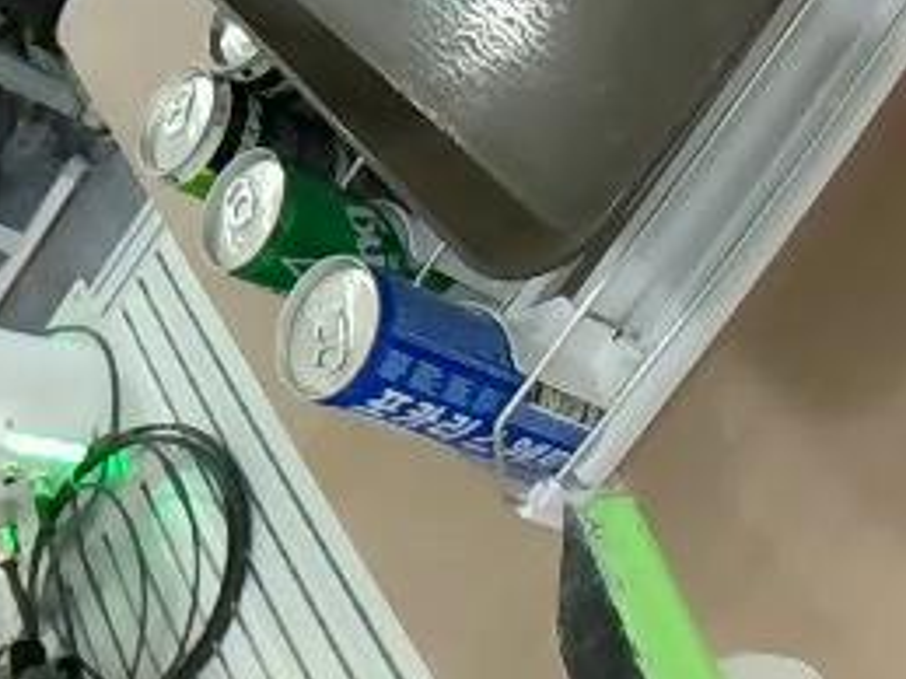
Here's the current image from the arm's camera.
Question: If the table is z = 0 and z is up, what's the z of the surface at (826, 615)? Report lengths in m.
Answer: 0.000

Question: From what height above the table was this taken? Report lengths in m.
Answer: 0.420

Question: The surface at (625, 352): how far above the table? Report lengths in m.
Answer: 0.020

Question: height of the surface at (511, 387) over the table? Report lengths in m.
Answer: 0.078

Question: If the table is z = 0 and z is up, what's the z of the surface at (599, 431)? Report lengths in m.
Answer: 0.021

